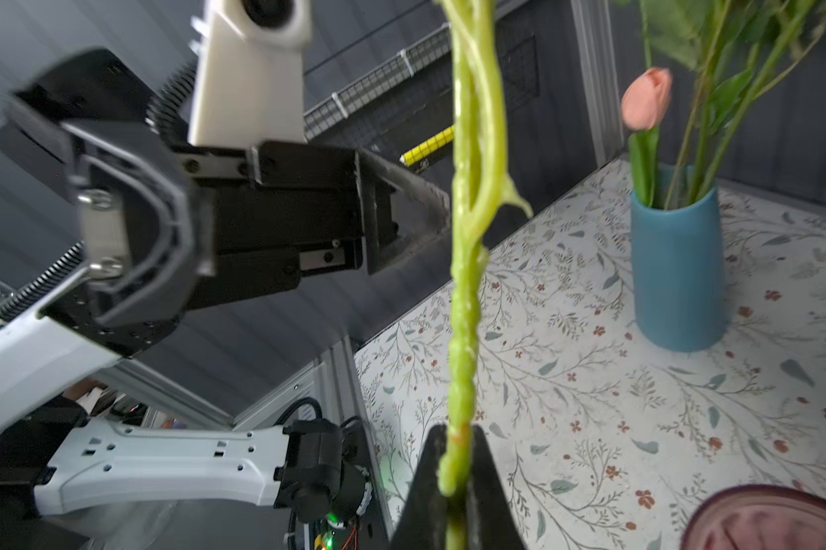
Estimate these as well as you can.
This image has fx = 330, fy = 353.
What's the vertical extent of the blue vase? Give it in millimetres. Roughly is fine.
207 mm.

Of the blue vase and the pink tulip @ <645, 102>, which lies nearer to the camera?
The pink tulip.

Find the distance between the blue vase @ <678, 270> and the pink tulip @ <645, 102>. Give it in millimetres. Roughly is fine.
170 mm.

